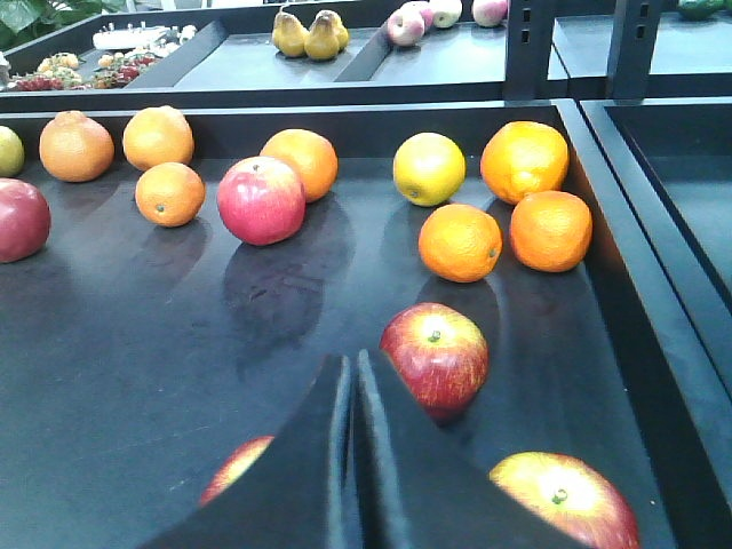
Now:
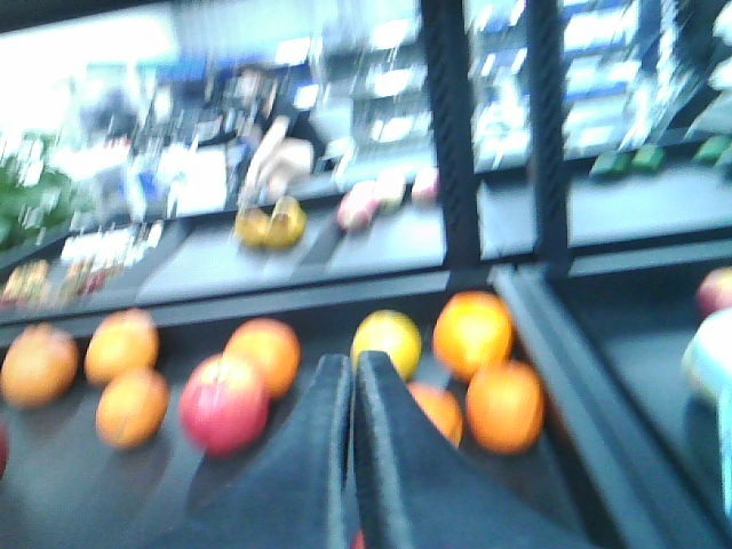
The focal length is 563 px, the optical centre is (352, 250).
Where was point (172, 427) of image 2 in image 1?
[209, 214]
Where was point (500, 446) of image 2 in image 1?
[540, 263]
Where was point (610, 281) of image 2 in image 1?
[682, 120]
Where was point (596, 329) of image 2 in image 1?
[655, 170]
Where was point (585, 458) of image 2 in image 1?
[632, 279]
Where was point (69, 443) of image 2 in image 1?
[108, 220]
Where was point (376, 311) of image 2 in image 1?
[422, 133]
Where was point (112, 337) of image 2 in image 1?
[149, 124]
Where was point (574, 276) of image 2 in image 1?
[645, 110]
